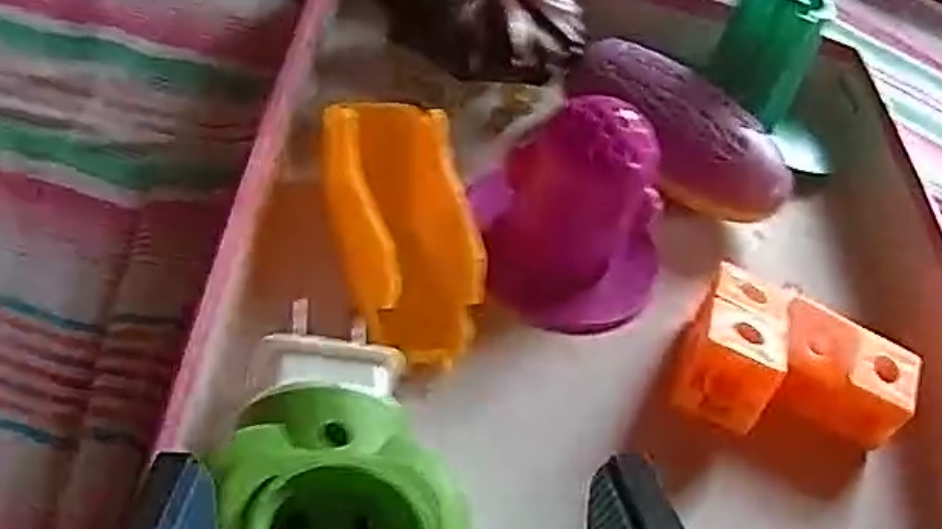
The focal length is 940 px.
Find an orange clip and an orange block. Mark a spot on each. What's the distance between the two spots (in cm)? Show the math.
Orange clip: pixel (407, 247), depth ≈ 20.8 cm
Orange block: pixel (797, 376), depth ≈ 20.8 cm
Offset across the image ≈ 9.8 cm
Depth offset = 20.8 − 20.8 = 0.0 cm
Distance = √(offset across the image² + depth offset²) = √(9.8² + 0.0²) = 9.8 cm
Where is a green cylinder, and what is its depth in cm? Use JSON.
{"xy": [774, 40], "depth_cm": 26.5}
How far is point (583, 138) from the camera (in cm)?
21.6
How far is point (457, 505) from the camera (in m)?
0.146
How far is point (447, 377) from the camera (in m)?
0.210
